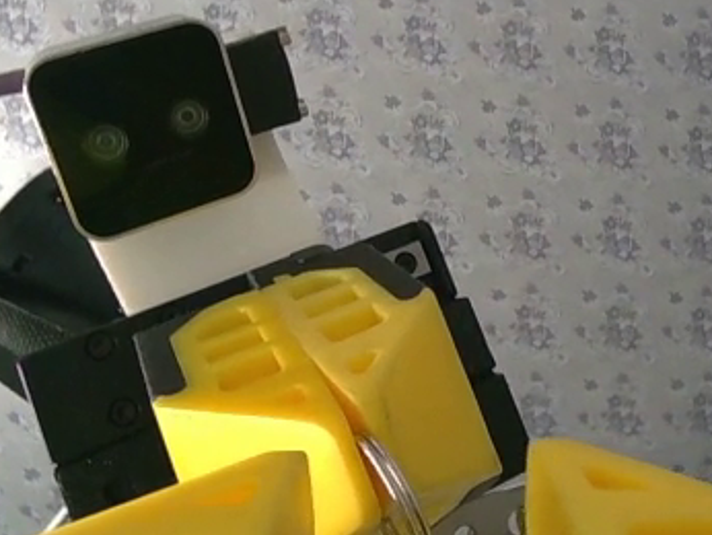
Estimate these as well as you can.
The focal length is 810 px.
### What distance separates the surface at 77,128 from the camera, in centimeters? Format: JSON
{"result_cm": 17.9}

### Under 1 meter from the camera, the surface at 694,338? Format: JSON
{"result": true}

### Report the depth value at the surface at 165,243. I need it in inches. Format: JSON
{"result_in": 7.7}

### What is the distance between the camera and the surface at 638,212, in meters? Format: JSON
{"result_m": 0.739}

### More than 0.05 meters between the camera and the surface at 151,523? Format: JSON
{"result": true}

